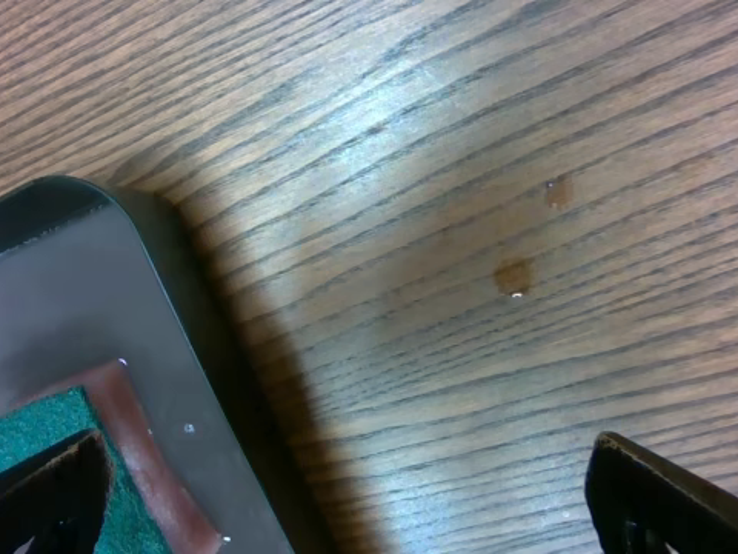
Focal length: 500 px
- Would the point at (51,23) be farther from the viewpoint than the point at (66,387)?
- nope
- The point at (200,26) from the point at (734,422), distance? A rough figure will do. Say it as you would aloud.
- twenty-three centimetres
- From this vantage point, how far off is the point at (363,236)? A rough figure will do. Say it as you would aloud.
- eighteen centimetres
- How far is it from the point at (51,23) over to the point at (66,387)? A rough figure will do. Say it as you would aloud.
- fourteen centimetres
- Let me know the depth of the point at (734,422). A rough figure will do. Say it as you would aloud.
- eighteen centimetres
- What depth does the camera see the point at (398,351) at? A rough figure will do. Say it as you would aloud.
- nineteen centimetres
